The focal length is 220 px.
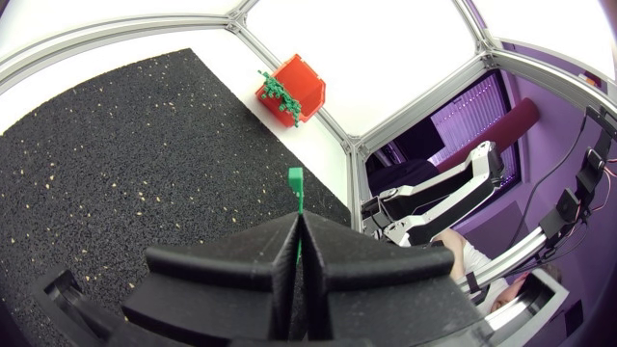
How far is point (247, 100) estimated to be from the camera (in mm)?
510

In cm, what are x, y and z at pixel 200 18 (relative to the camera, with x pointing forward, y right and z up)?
(48.9, -28.5, 39.8)

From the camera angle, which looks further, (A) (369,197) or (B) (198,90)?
(A) (369,197)

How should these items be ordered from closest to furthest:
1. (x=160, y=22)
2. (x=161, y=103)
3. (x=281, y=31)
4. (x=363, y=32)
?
(x=161, y=103) < (x=160, y=22) < (x=363, y=32) < (x=281, y=31)

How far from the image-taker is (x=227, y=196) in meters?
0.30

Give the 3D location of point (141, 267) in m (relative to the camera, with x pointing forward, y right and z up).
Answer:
(0.155, -0.158, -0.110)

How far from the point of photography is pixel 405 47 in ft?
2.20

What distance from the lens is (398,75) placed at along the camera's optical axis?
2.406ft

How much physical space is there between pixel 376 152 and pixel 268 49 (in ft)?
3.25

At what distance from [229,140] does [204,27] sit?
443 mm

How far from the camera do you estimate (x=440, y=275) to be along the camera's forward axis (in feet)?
0.12

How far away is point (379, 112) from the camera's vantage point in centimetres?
82.4

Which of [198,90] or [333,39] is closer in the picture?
[198,90]

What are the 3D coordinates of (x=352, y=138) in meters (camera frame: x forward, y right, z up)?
(0.875, 0.217, 0.078)

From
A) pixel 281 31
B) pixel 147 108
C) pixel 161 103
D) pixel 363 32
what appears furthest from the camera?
pixel 281 31

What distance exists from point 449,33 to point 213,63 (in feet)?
2.73

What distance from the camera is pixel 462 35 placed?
573 millimetres

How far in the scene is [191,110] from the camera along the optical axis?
332mm

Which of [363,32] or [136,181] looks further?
[363,32]

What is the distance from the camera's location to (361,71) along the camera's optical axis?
0.75m

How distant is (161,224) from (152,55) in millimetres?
333

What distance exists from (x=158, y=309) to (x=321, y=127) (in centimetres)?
80.9

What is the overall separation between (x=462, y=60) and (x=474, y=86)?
7.032 feet
